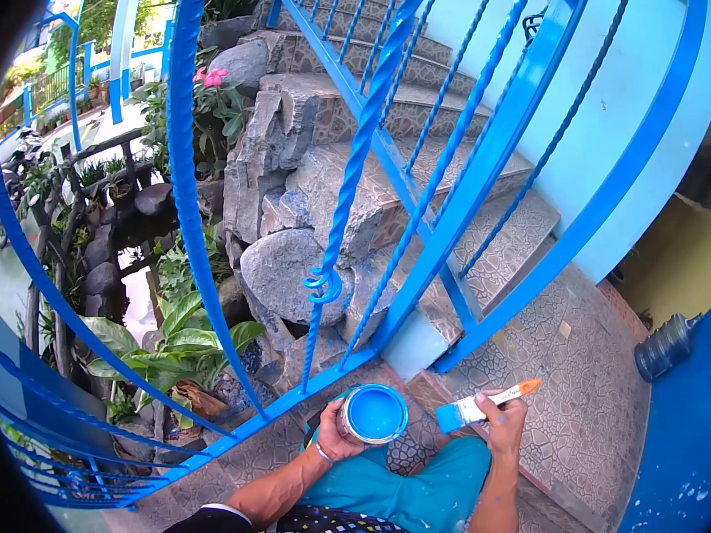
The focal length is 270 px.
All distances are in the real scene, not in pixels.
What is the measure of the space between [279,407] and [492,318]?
561mm

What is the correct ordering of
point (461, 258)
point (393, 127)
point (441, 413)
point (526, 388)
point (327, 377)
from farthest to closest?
point (393, 127) > point (461, 258) > point (327, 377) > point (441, 413) > point (526, 388)

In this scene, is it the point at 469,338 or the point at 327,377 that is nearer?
the point at 469,338

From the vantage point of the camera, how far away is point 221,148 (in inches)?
42.33

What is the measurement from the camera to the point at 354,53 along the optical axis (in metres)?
0.86

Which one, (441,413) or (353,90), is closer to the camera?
(441,413)

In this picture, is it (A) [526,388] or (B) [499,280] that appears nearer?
(A) [526,388]

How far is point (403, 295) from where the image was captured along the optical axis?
1.939 feet

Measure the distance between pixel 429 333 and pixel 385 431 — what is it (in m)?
0.27

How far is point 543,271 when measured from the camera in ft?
1.26

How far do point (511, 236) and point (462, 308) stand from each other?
61.6cm

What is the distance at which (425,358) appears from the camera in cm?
66.3

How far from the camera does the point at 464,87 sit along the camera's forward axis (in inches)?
55.15

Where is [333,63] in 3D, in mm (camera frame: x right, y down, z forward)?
(-74, -527, 571)

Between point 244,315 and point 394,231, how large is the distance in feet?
2.79

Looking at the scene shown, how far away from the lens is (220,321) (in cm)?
22.3

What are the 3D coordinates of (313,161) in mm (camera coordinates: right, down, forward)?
(-117, -277, 684)

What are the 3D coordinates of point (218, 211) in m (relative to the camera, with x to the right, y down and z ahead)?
(-0.642, -0.245, 1.133)

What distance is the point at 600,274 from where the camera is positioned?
1.20m

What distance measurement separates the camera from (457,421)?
39.6 centimetres

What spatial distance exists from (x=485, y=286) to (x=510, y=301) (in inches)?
11.68

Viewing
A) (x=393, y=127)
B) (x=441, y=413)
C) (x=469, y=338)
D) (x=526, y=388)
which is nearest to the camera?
(x=526, y=388)

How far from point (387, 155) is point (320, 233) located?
0.807 feet
